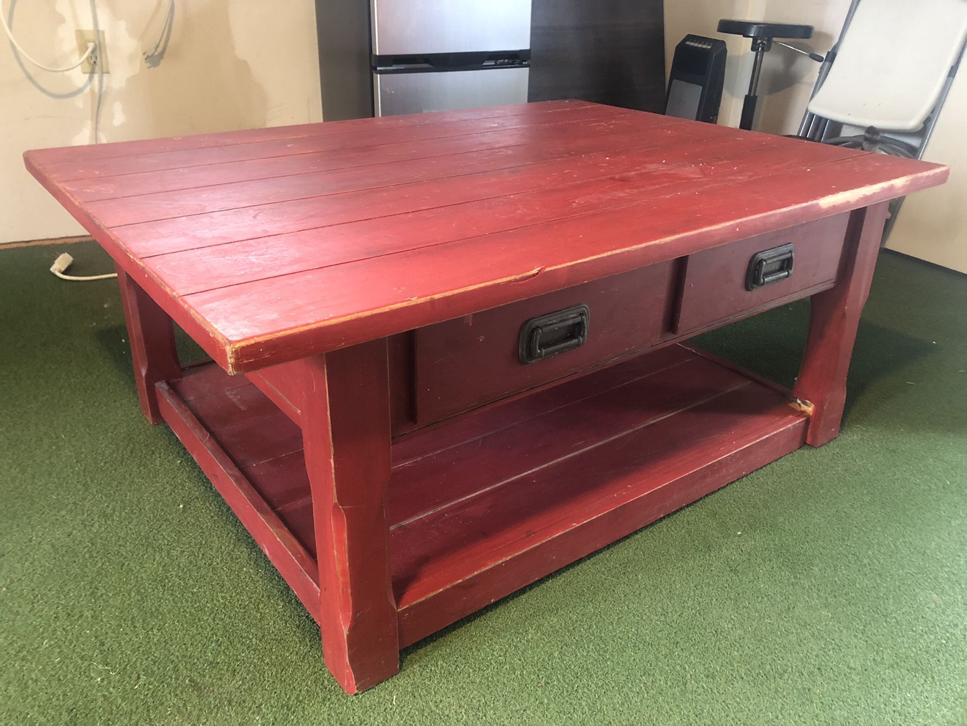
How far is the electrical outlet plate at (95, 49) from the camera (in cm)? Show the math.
Opposite edges: (89, 30), (95, 73)
Physical size ~ 14.0 cm
Size in pixels = sqrt((95 - 89)**2 + (73 - 30)**2) = 43 px
Focal length ~ 750 px
Depth = focal length * physical size / size in pixels = 750 * 14.0 / 43 = 244.2 cm
